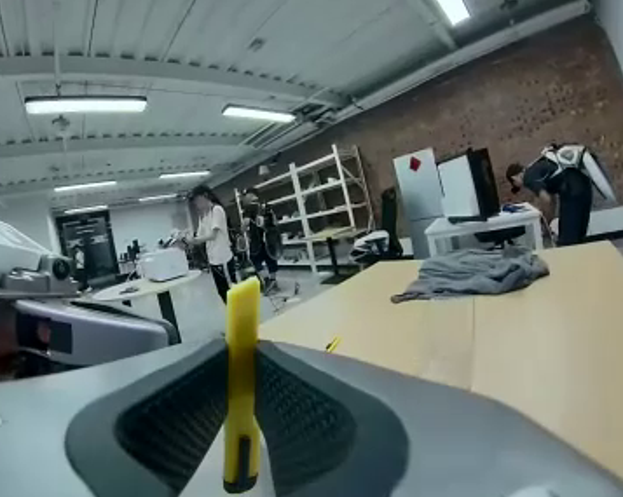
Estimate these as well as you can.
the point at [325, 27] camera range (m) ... 2.31
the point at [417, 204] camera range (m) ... 3.52
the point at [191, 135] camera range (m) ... 4.19
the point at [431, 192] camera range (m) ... 3.37
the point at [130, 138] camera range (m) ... 3.44
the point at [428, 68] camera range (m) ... 3.12
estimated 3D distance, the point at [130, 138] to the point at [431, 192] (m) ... 4.62
